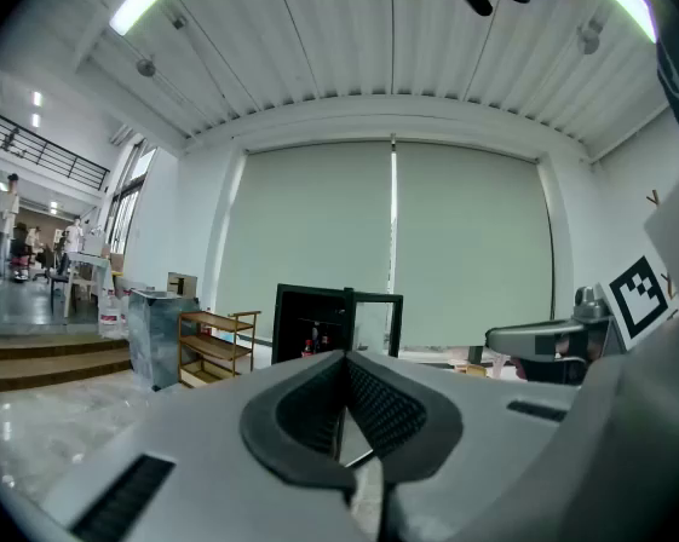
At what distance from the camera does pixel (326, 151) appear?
175.8cm.
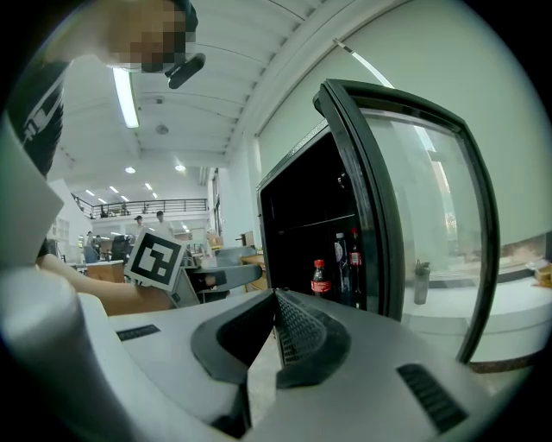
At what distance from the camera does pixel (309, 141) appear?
23.4cm.
